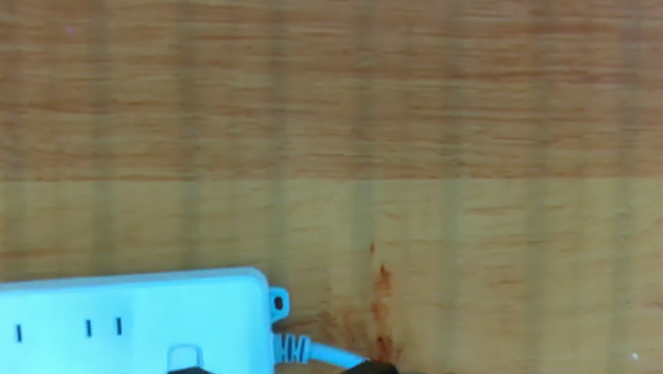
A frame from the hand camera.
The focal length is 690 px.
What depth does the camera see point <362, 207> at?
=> 32.2 cm
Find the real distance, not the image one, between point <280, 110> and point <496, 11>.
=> 10.6 cm
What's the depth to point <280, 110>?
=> 31.6 cm
